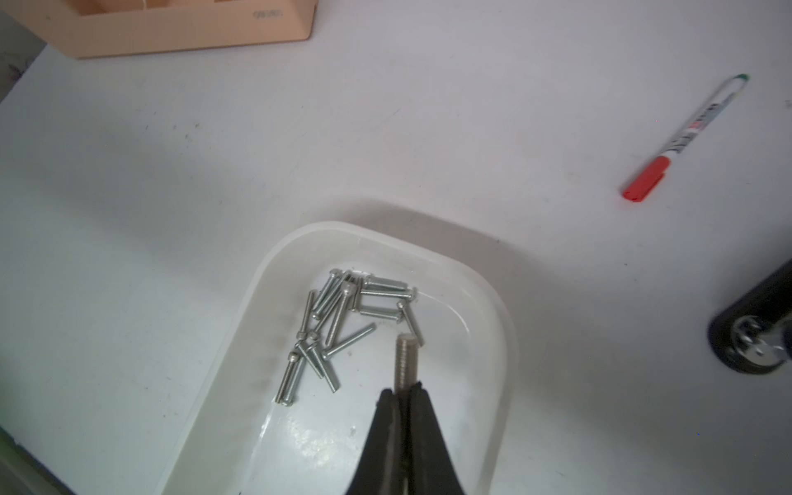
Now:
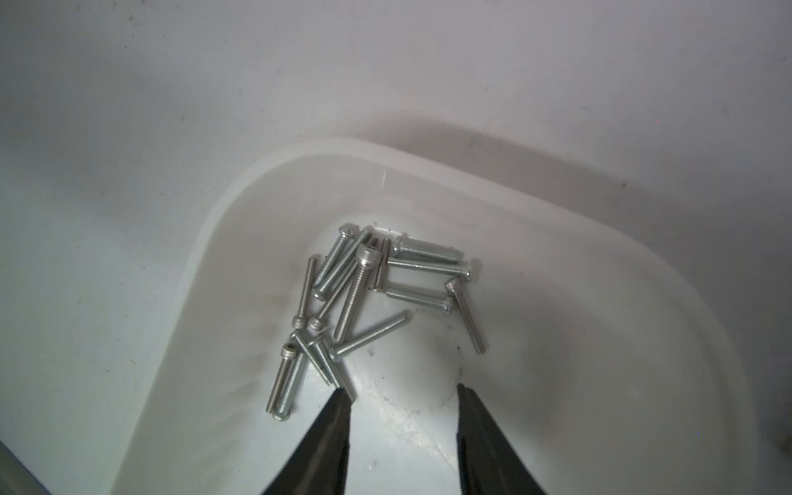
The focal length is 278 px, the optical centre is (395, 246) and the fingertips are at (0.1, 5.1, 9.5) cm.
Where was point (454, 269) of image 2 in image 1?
[402, 294]
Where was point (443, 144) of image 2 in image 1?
[395, 218]
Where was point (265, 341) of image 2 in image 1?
[276, 349]
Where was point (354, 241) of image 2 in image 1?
[339, 279]
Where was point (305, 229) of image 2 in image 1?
[307, 273]
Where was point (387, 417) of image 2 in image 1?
[360, 398]
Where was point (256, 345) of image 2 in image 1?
[269, 352]
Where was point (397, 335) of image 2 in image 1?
[367, 340]
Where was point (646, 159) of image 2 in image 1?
[509, 226]
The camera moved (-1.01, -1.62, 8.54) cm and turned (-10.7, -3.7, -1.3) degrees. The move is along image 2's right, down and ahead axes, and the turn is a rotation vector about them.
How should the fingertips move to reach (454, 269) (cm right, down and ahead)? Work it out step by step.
In image 1: (402, 294)
Lens distortion: small
Without the rotation = (402, 294) rotated by (10.7, 3.7, 1.3) degrees = (419, 242)
Shift in x = 419 - 454 = -35 px
Pixels from centre = 419 - 395 = 24 px
Depth = (focal length * move right - pixels from centre * move ahead) / shift = (278 * (-1.01) - 24 * 8.54) / (-35) = (-280.78 - 204.96) / (-35) = -485.74 / (-35) = 13.9 cm
Right of the camera = (x - centre x) * depth / focal length = (454 - 395) * 13.9 / 278 = 3.0 cm
Down from the camera = (y - centre y) * depth / focal length = (269 - 246) * 13.9 / 278 = 1.1 cm
From the fingertips = (right, down, depth) - fingertips = (3.0, 1.1, 13.9) - (0.1, 5.1, 9.5) = (2.9, -4.0, 4.4) cm
Is that point where the fingertips would close? no
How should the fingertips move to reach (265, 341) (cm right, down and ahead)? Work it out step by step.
In image 1: (276, 349)
Lens distortion: small
Without the rotation = (276, 349) rotated by (10.7, 3.7, 1.3) degrees = (300, 289)
Shift in y = 289 - 341 = -52 px
Pixels from centre = 289 - 246 = 43 px
Depth = (focal length * move down - pixels from centre * move ahead) / shift = (278 * (-1.62) - 43 * 8.54) / (-52) = (-450.36 - 367.22) / (-52) = -817.58 / (-52) = 15.7 cm
Right of the camera: about -7.4 cm
Down from the camera: about 5.0 cm
From the fingertips = (right, down, depth) - fingertips = (-7.4, 5.0, 15.7) - (0.1, 5.1, 9.5) = (-7.5, -0.1, 6.2) cm
Is that point where the fingertips would close? no
